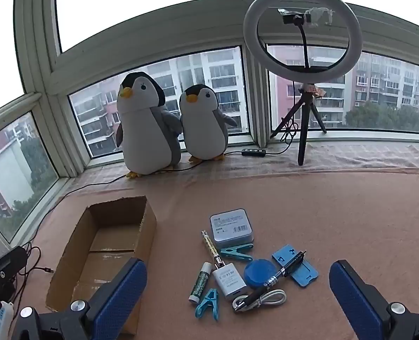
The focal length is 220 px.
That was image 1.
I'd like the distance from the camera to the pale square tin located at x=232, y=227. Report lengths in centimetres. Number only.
36.5
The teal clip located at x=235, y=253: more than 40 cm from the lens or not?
Nope.
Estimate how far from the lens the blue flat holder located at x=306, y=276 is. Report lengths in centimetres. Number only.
27.0
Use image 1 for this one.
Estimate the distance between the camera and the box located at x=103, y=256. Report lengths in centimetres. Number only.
38.4
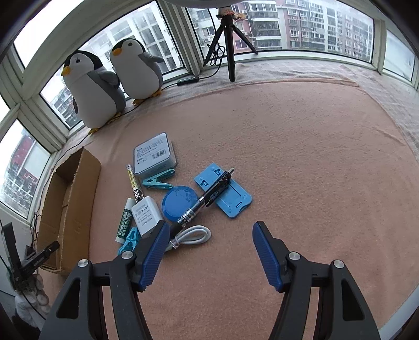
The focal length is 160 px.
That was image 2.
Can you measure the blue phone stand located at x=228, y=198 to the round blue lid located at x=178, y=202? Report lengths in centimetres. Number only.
6.2
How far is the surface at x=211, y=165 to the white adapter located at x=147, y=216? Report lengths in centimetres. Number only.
11.0
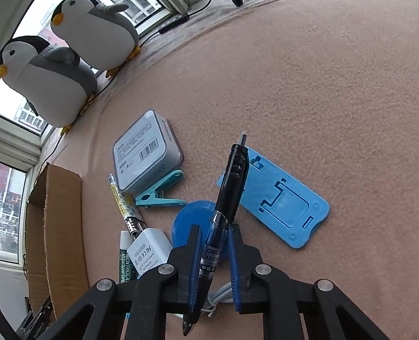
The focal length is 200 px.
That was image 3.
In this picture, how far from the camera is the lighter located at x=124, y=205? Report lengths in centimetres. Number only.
17.7
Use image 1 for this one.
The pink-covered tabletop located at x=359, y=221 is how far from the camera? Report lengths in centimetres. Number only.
33.5
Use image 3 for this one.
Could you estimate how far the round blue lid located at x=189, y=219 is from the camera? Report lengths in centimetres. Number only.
14.5
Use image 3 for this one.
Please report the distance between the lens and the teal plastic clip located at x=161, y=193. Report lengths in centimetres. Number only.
17.6
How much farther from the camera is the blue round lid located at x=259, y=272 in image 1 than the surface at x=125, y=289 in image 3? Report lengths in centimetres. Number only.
22.2
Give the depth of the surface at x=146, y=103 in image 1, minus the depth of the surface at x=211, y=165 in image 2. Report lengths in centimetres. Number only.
31.9
